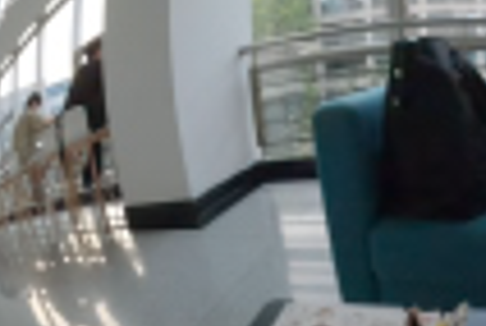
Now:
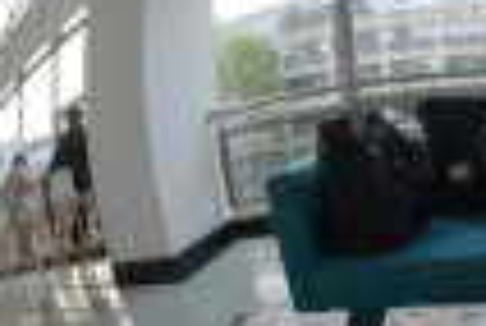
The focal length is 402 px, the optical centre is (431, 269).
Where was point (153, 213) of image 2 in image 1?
[172, 153]
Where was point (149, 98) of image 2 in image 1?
[174, 30]
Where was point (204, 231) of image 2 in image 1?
[227, 174]
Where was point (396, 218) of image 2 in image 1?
[479, 176]
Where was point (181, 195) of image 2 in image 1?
[204, 134]
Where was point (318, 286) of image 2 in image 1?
[372, 255]
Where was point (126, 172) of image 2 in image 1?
[144, 108]
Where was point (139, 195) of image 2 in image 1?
[158, 133]
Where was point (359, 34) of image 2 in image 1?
out of view
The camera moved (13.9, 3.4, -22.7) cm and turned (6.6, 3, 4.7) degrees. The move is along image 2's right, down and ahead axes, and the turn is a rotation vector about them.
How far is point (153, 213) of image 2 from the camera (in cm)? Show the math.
In image 1: (172, 153)
Lens distortion: too large to triangulate
Estimated depth ≈ 219.9 cm
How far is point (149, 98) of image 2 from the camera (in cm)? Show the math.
In image 1: (174, 30)
Lens distortion: too large to triangulate
Estimated depth ≈ 194.0 cm
